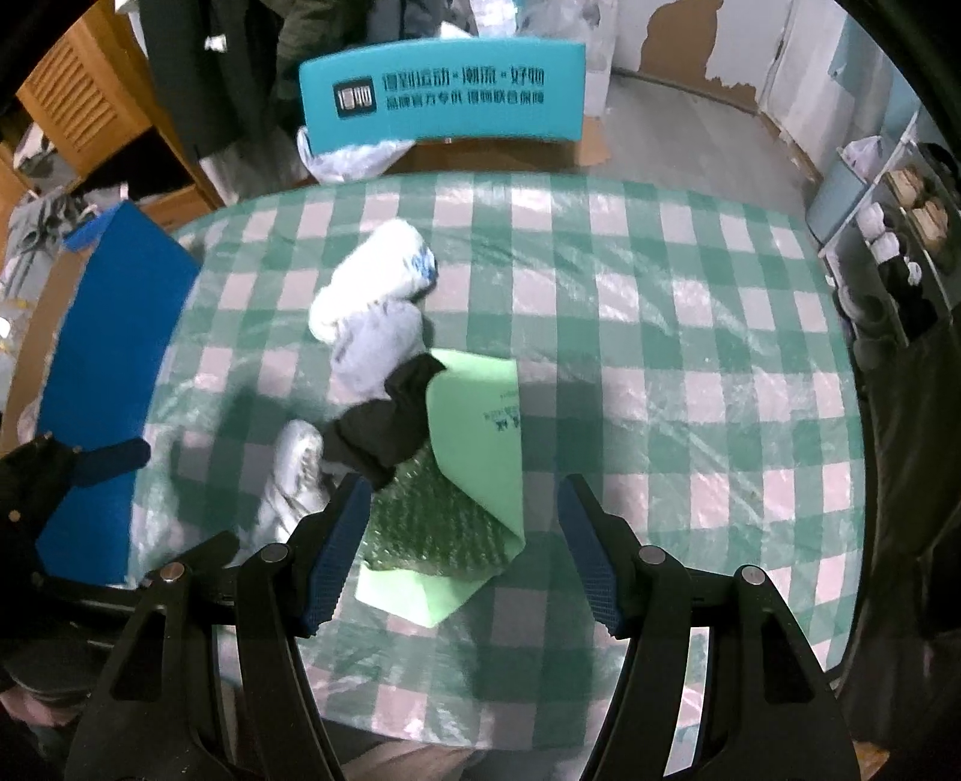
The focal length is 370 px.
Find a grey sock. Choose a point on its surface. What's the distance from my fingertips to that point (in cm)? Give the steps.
Where the fingertips would meet: pixel (468, 491), depth ≈ 12.9 cm
Grey sock: pixel (382, 337), depth ≈ 19.6 cm
Ahead = object depth − fingertip depth = 19.6 − 12.9 = 6.7 cm
Right of the fingertips ≈ -4.6 cm
Down from the fingertips ≈ -6.4 cm
Total distance = √(ahead² + right² + down²) = √(6.7² + (-4.6)² + (-6.4)²) = 10.3 cm
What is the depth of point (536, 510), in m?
0.202
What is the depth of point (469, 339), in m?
0.240
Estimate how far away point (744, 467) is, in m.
0.189
